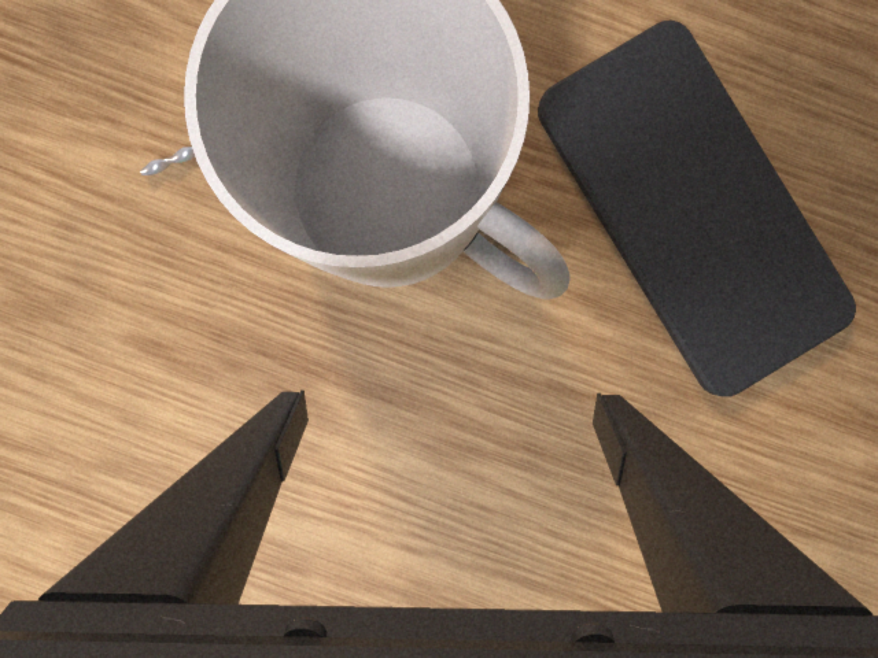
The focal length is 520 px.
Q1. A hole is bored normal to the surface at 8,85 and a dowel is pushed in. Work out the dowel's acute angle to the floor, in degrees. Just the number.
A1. 90

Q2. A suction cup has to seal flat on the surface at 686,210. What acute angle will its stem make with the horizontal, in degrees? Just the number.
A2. 90

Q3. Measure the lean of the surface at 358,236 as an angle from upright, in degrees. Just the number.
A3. 90

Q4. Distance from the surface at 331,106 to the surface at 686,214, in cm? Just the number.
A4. 16.4

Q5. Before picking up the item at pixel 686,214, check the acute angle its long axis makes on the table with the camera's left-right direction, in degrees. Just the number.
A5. 59

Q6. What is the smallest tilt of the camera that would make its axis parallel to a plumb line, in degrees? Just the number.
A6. 1

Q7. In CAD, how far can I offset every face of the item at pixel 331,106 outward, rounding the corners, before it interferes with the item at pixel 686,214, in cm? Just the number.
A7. 3.2

